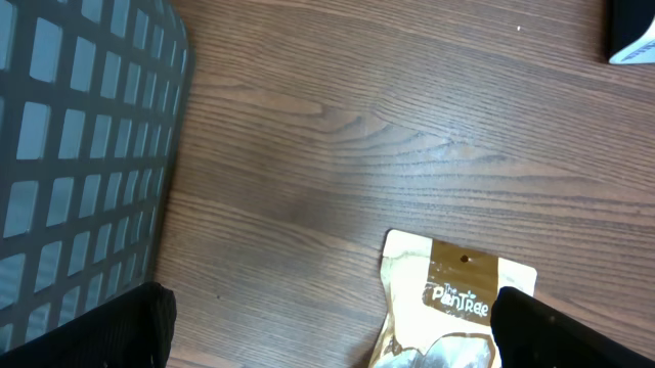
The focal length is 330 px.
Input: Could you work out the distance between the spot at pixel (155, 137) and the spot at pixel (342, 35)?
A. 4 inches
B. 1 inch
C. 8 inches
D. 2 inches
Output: C
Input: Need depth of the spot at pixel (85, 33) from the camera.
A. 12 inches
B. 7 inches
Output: B
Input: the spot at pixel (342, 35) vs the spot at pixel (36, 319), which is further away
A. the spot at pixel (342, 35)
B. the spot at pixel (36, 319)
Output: A
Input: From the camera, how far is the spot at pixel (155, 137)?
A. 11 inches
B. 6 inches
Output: A
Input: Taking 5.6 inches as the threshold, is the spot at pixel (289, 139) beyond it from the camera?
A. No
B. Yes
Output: B
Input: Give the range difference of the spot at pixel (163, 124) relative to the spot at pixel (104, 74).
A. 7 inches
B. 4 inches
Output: B
